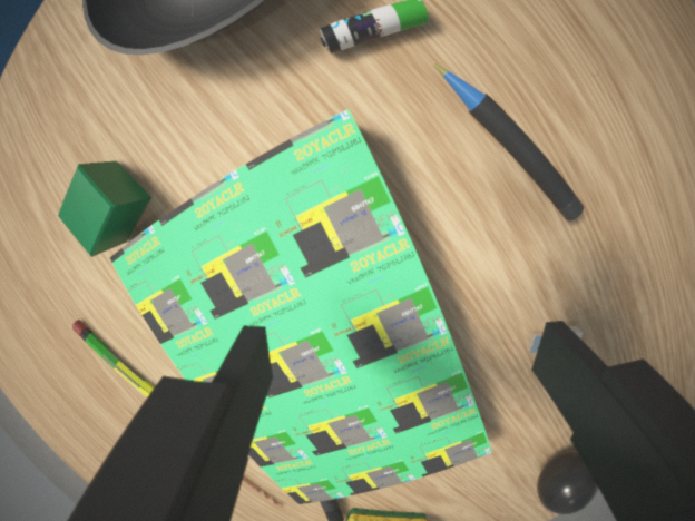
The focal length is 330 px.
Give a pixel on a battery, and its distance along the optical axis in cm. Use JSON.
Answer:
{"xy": [373, 25], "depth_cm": 12.1}

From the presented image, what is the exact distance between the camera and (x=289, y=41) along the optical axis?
0.136 m

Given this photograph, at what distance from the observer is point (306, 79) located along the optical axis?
0.142 metres

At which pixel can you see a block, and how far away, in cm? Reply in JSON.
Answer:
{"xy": [103, 206], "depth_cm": 12.8}

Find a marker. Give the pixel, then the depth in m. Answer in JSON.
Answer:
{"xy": [517, 145], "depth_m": 0.134}

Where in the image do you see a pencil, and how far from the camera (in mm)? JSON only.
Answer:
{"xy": [111, 359], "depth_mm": 189}

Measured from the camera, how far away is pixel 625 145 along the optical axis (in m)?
0.139

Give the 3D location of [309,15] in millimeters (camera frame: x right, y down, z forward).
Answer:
(-19, -122, 132)

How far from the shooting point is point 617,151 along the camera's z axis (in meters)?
0.140

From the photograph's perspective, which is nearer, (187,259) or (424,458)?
(187,259)

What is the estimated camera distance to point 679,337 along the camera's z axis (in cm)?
17.3

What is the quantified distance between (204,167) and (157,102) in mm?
50

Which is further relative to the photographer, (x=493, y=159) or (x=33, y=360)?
(x=33, y=360)

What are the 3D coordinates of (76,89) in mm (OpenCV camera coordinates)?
(-177, -112, 142)

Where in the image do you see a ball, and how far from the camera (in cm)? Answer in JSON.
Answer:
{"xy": [566, 484], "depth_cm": 16.7}

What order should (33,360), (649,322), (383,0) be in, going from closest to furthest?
(383,0) < (649,322) < (33,360)

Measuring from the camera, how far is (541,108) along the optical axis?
139 mm

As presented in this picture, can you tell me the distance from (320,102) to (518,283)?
141 mm

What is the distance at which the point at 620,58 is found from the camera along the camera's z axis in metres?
0.123

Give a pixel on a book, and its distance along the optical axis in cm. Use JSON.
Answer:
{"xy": [321, 311], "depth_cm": 14.9}

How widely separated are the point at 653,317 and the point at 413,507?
0.827ft

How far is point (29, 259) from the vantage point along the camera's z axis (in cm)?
18.0

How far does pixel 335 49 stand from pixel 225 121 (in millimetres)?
65
